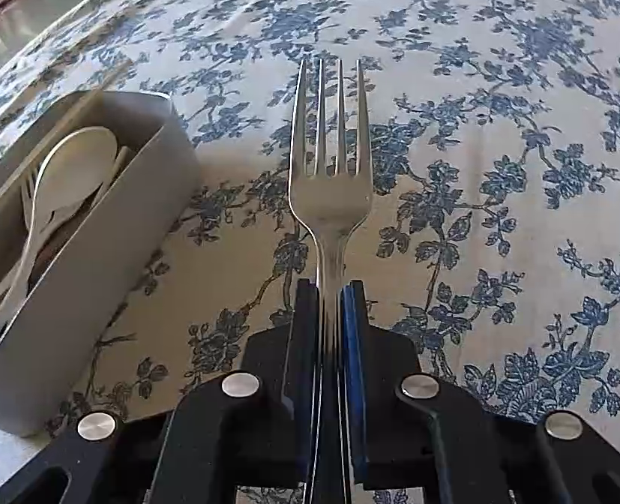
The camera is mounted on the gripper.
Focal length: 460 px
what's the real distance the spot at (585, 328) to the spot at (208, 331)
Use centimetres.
Around 17.5 cm.
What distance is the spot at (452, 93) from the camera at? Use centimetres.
Estimated at 28.8 cm.
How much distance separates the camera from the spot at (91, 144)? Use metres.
Its depth is about 0.250 m.
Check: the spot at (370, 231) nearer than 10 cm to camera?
No.
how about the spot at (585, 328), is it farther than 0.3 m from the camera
No.
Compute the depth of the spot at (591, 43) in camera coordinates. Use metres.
It's 0.297 m away.
